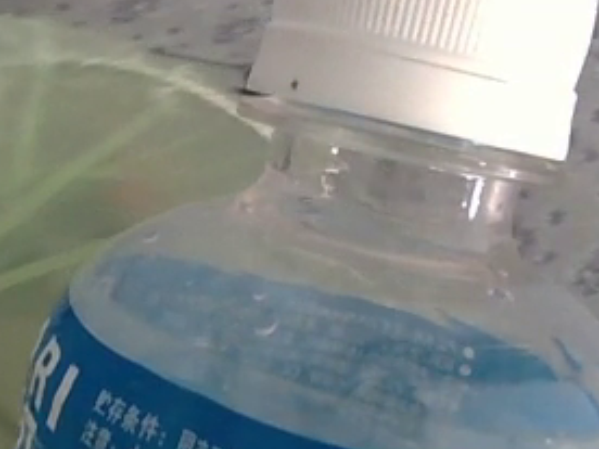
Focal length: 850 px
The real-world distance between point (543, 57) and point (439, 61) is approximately 1.1cm.
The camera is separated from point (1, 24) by 25.1cm.
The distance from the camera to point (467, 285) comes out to 8.0cm.
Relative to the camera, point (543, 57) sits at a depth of 8.1cm.
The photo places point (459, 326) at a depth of 7.4cm.
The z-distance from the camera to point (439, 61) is 7.8cm.
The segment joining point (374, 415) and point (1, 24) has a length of 22.1cm.
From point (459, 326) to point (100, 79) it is 23.3cm.
